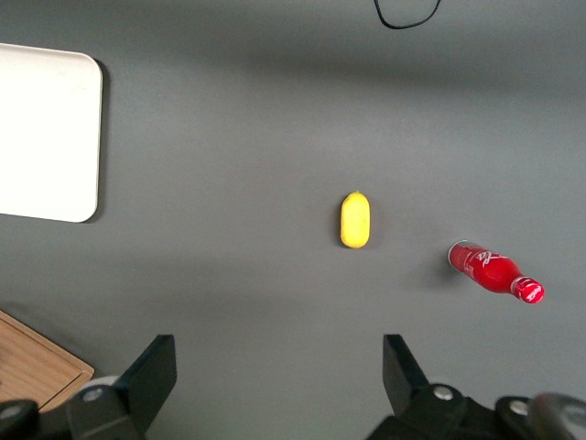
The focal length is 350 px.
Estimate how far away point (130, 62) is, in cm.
54.9
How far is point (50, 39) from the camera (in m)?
0.55
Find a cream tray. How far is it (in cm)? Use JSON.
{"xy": [48, 133], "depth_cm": 56.3}
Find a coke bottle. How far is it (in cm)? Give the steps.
Pixel: (494, 272)
Edge pixels: (489, 291), (503, 256)
Size in the image = √((503 - 489)² + (291 - 256)²) = 38 px
Actual size ≈ 5.1 cm
Depth = focal length · actual size / size in the image = 350 · 5.1 / 38 = 47.0 cm
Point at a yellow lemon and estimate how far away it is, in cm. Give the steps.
Pixel: (355, 220)
Edge pixels: (355, 191), (355, 248)
Size in the image = 248 - 191 = 57 px
Actual size ≈ 8.9 cm
Depth = focal length · actual size / size in the image = 350 · 8.9 / 57 = 54.6 cm
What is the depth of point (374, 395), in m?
0.62
